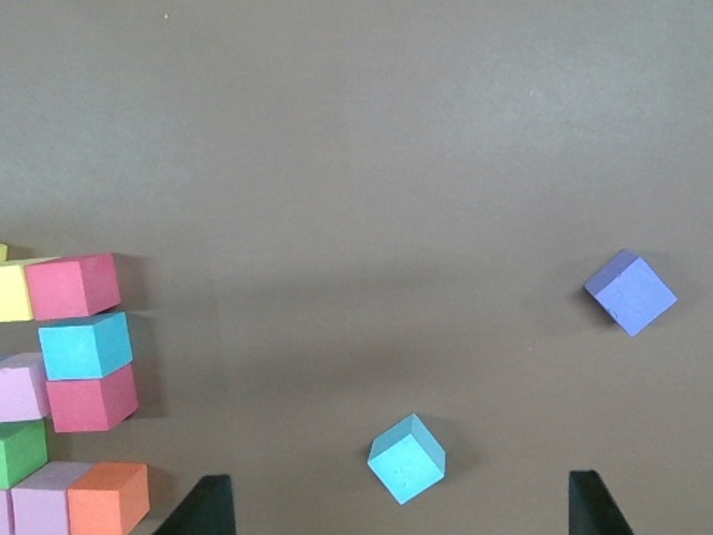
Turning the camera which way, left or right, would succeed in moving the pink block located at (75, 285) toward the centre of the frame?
Left
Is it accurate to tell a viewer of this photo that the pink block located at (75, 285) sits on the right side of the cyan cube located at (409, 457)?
No
